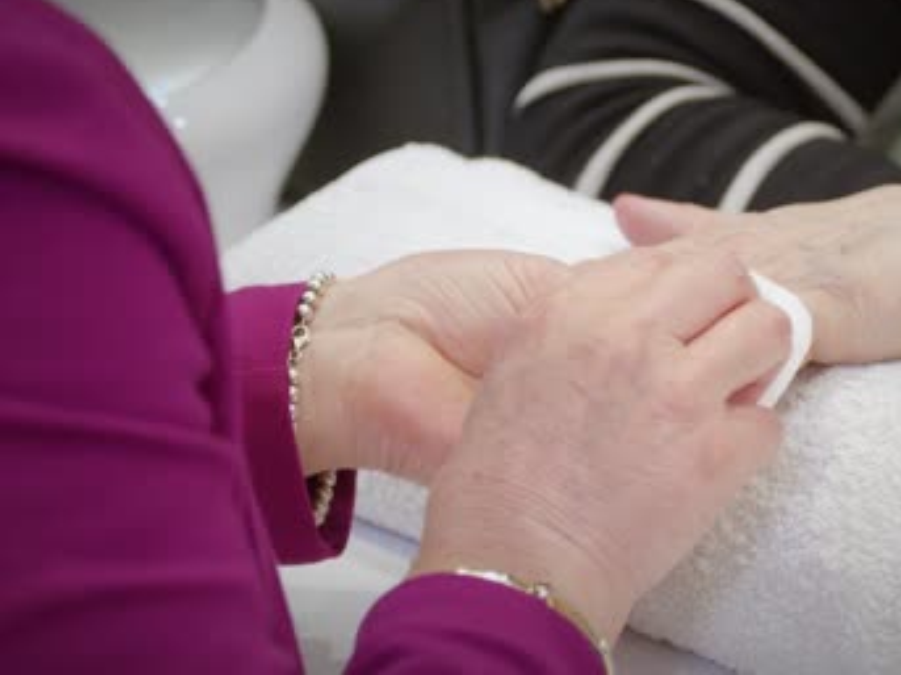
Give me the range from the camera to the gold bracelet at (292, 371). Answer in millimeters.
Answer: 634 millimeters.
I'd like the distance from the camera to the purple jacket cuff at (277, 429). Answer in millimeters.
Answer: 628 millimeters.
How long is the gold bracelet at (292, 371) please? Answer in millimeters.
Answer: 80 millimeters.
